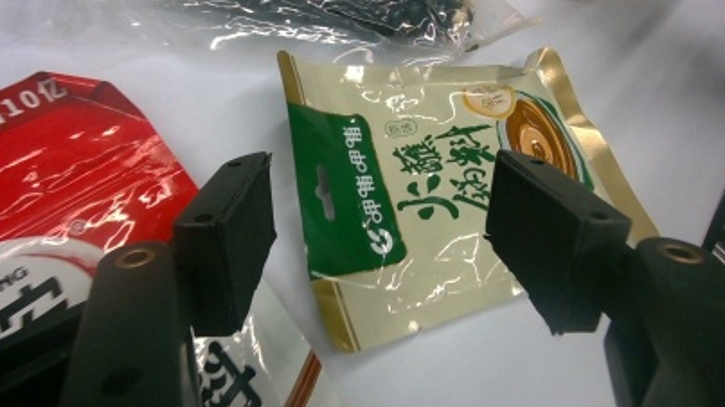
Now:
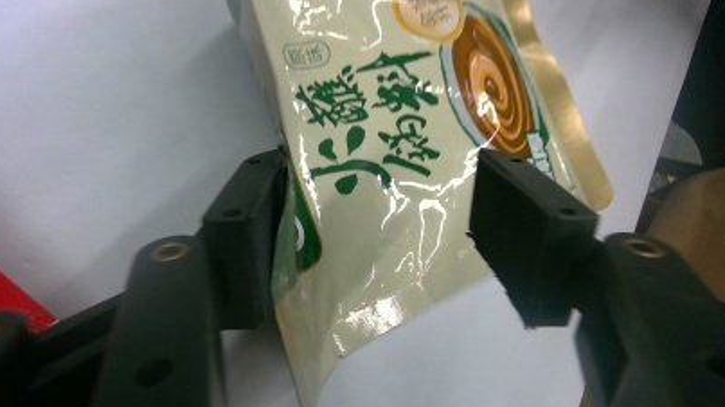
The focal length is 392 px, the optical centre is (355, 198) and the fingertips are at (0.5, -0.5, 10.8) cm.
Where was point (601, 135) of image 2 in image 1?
[649, 194]
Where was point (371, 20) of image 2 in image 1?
[448, 105]
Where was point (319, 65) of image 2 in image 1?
[409, 134]
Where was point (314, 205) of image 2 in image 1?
[402, 224]
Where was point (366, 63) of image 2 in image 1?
[441, 133]
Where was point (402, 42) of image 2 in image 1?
[468, 119]
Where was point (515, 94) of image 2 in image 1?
[559, 154]
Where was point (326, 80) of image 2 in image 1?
[414, 143]
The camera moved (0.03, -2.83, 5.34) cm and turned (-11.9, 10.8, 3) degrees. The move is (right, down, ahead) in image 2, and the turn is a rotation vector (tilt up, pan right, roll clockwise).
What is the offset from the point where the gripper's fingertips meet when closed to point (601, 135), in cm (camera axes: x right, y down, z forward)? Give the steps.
Same point in image 1: (649, 194)
Lens distortion: small
Corrected for the turn = (649, 194) rotated by (11.9, -10.8, -3) degrees = (550, 104)
Parallax in x = 550 - 601 = -51 px
Pixels from centre = 550 - 355 = 195 px
Depth = (focal length * move right - pixels from centre * move ahead) / parallax = (392 * 0.03 - 195 * 5.34) / (-51) = (11.76 - 1041.3) / (-51) = -1029.54 / (-51) = 20.2 cm
Right of the camera = (x - centre x) * depth / focal length = (601 - 355) * 20.2 / 392 = 12.7 cm
Down from the camera = (y - centre y) * depth / focal length = (135 - 198) * 20.2 / 392 = -3.2 cm
From the fingertips = (right, down, depth) - fingertips = (12.7, -3.2, 20.2) - (0.5, -0.5, 10.8) = (12.2, -2.7, 9.4) cm
Is that point where the fingertips would close? no
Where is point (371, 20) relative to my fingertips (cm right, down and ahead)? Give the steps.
Same point in image 1: (448, 105)
Lens distortion: small
Corrected for the turn = (448, 105) rotated by (11.9, -10.8, -3) degrees = (369, 14)
Parallax in y = 14 - 20 = -6 px, too small to triangulate
Depth by eye ≈ 14.2 cm
Right of the camera = (x - centre x) * depth / focal length = (371 - 355) * 14.2 / 392 = 0.6 cm
Down from the camera = (y - centre y) * depth / focal length = (20 - 198) * 14.2 / 392 = -6.4 cm
From the fingertips = (right, down, depth) - fingertips = (0.6, -6.4, 14.2) - (0.5, -0.5, 10.8) = (0.1, -5.9, 3.4) cm
Is that point where the fingertips would close? no
